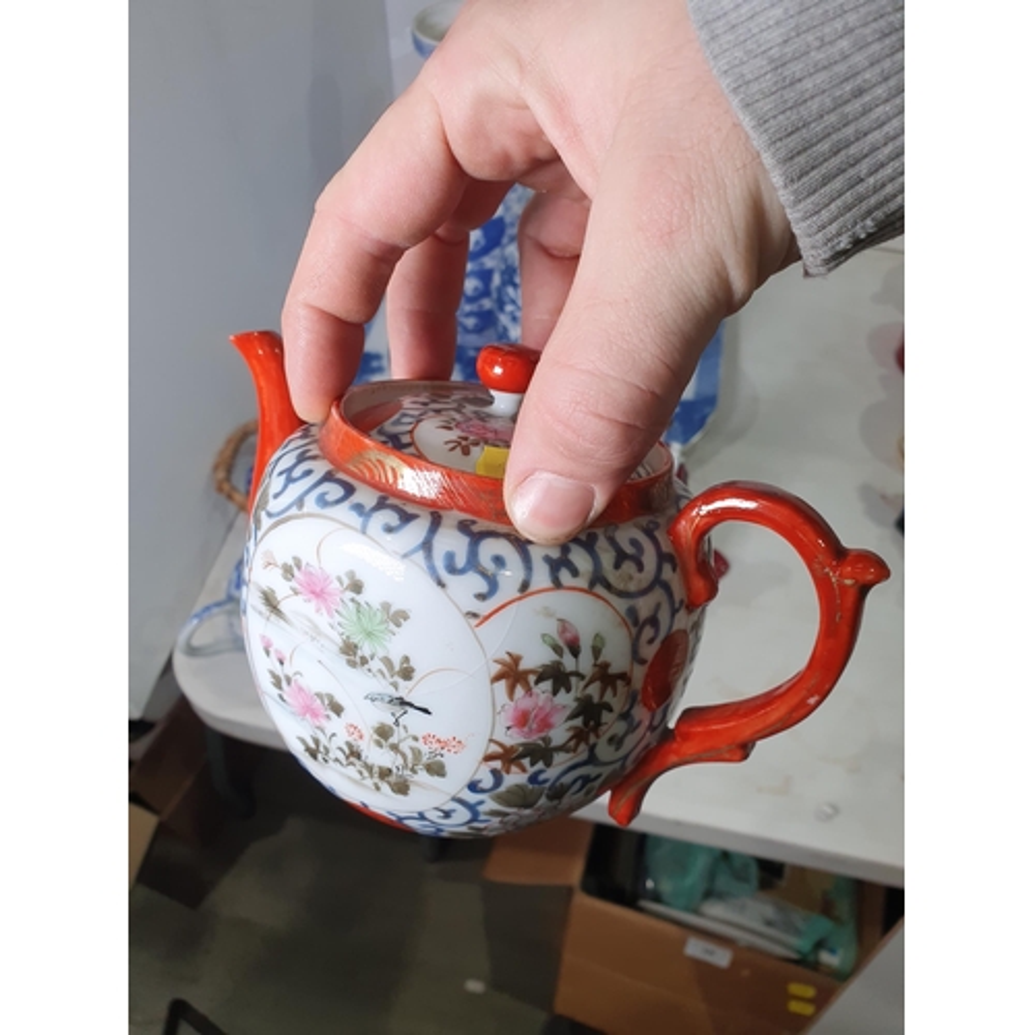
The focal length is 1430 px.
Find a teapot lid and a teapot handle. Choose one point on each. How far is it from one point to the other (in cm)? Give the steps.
Teapot lid: at (458, 439), depth ~ 36.0 cm
Teapot handle: at (791, 694), depth ~ 36.0 cm
Difference across the image ~ 10.6 cm
Depth difference = 36.0 - 36.0 = 0.0 cm
Distance = sqrt(difference across the image**2 + depth difference**2) = sqrt(10.6**2 + 0.0**2) = 10.6 cm
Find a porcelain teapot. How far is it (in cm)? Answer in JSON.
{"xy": [493, 611], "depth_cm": 33.7}
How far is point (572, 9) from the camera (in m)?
0.351
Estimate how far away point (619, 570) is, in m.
0.347
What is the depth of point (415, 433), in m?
0.363
